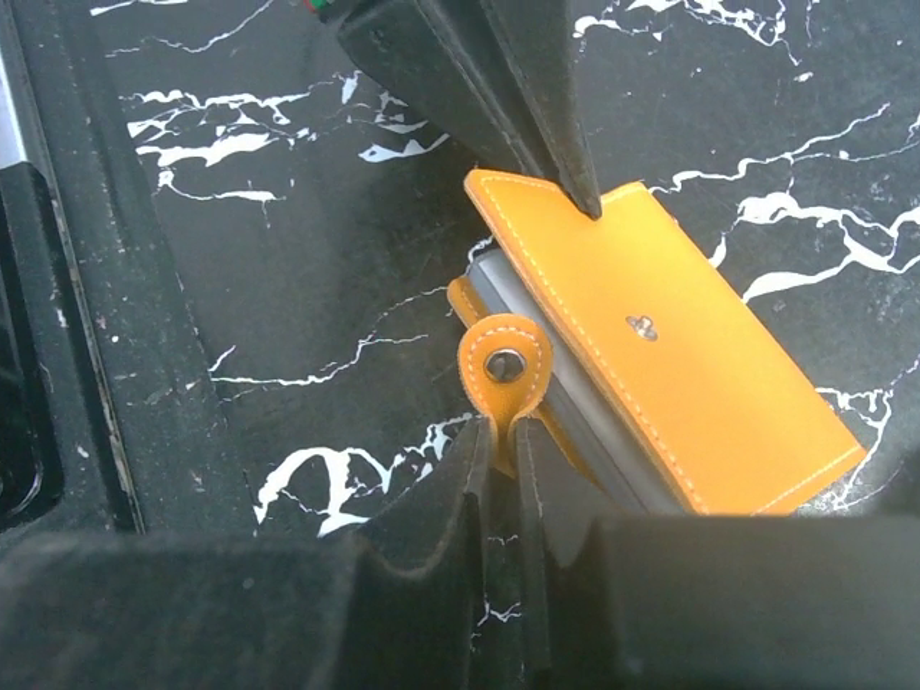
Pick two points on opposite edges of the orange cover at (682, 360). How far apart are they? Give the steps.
Actual size ~ 10.2 cm
Edges: (537, 179), (797, 505)
Size in the image = sqrt((797 - 537)**2 + (505 - 179)**2) = 417 px
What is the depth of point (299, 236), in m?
0.203
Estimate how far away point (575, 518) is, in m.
0.083
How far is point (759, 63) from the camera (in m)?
0.234
